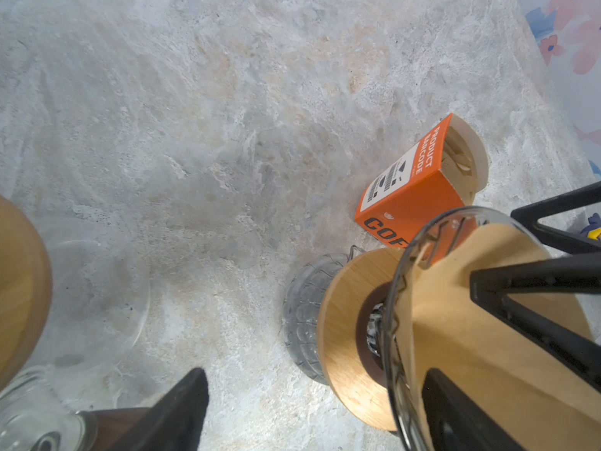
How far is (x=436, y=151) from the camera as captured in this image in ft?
0.597

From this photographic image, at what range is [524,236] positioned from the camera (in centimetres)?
12.2

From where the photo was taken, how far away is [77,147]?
235 millimetres

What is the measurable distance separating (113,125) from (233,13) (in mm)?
169

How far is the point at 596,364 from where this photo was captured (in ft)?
0.279

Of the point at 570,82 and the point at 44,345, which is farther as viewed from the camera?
the point at 570,82

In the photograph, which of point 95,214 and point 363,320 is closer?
point 363,320

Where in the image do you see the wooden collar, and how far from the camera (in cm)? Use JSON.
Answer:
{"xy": [344, 336], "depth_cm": 14.5}

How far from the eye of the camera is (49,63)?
0.242 metres

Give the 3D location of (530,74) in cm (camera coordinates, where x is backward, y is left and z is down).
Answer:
(-40.1, -37.6, -22.9)

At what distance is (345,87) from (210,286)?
256mm

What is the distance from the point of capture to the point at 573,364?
0.090m

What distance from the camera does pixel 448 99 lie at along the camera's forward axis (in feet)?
1.143

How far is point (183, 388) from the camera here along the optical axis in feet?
0.269

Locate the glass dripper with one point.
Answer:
[406, 256]

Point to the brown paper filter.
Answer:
(454, 316)

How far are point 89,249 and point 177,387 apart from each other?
0.194m

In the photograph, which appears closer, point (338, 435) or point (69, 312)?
point (69, 312)

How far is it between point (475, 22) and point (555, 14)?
19.0 centimetres

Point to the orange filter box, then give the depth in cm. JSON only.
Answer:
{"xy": [415, 192], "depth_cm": 19.8}

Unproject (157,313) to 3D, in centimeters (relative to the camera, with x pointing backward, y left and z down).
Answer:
(-22.4, 11.9, 7.0)
